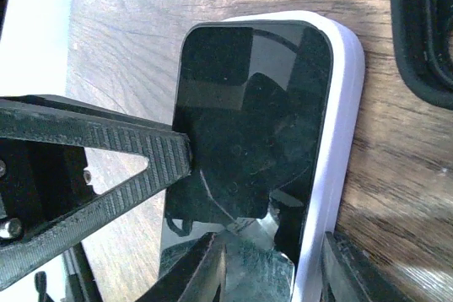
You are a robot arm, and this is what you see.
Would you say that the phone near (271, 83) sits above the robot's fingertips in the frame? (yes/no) Yes.
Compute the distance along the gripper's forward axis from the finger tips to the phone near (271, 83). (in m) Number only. 0.028
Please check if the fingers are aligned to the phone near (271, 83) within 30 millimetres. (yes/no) No.
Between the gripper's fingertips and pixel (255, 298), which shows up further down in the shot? Pixel (255, 298).
